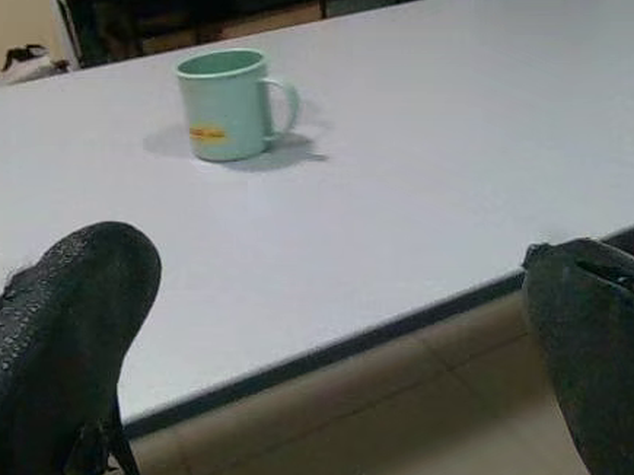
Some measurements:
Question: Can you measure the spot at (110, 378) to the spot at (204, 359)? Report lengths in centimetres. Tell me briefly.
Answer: Close to 22.1cm.

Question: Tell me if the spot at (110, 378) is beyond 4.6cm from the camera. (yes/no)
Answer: yes

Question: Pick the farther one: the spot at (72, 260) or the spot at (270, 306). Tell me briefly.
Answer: Looks like the spot at (270, 306).

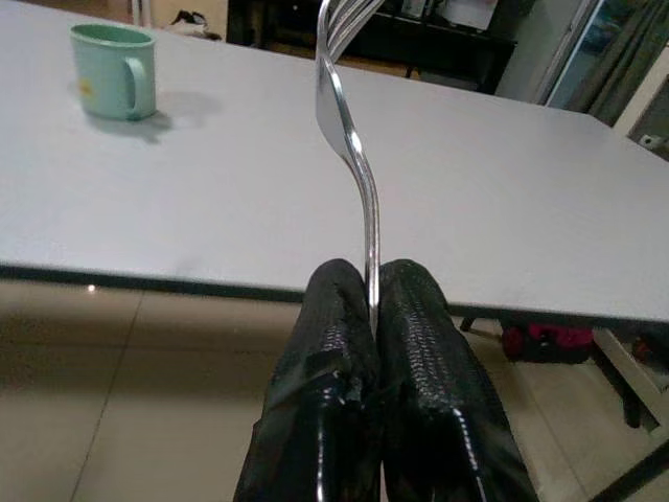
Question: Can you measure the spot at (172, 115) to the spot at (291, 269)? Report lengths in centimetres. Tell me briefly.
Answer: Close to 27.0cm.

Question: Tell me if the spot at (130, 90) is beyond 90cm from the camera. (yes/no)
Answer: no

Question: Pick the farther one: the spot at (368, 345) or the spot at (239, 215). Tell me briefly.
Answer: Looks like the spot at (239, 215).

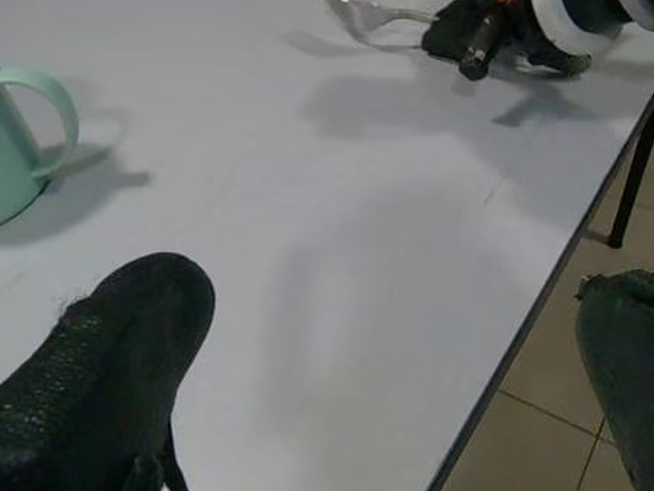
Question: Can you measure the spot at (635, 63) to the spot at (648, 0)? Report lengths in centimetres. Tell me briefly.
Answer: Close to 10.8cm.

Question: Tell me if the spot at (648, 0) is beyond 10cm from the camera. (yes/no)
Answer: yes

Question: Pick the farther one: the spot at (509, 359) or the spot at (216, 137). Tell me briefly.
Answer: Looks like the spot at (216, 137).

